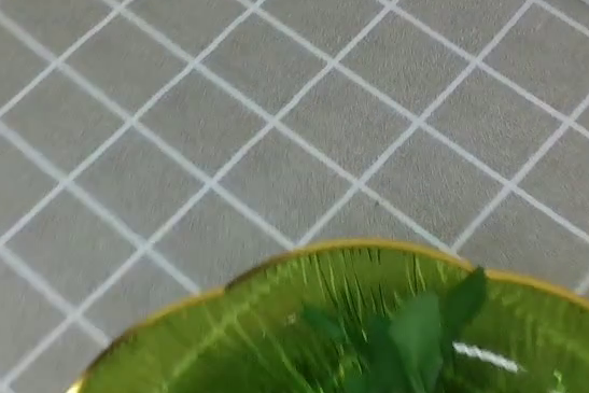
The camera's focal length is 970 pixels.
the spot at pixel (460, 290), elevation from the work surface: 4.3 centimeters
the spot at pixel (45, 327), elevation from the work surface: 0.0 centimeters
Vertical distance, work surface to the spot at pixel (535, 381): 2.2 centimeters
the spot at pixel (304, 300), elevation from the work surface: 2.4 centimeters
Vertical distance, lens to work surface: 36.6 centimeters
